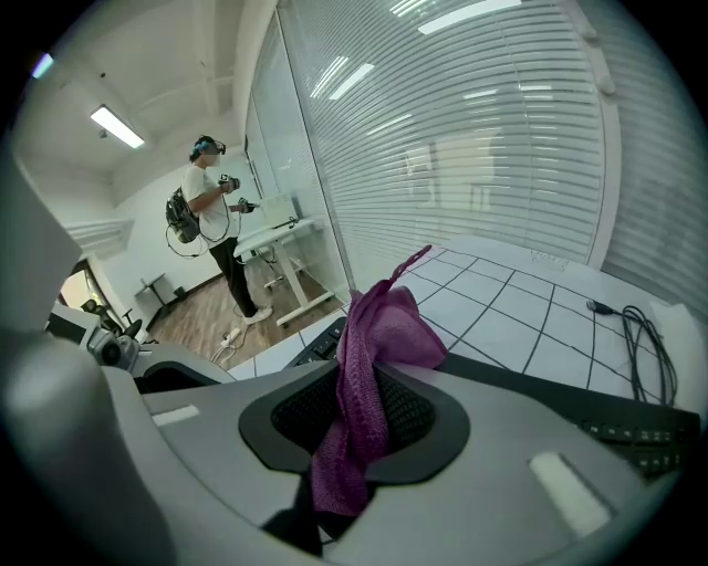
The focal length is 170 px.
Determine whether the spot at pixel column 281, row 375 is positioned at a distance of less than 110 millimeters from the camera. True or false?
true

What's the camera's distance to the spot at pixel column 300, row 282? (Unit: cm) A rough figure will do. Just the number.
201

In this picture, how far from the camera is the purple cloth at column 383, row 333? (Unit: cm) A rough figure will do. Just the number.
11

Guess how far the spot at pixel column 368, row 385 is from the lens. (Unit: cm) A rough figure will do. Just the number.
9

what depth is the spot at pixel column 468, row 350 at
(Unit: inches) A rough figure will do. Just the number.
5

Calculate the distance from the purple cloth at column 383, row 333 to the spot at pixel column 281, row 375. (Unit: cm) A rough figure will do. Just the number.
7

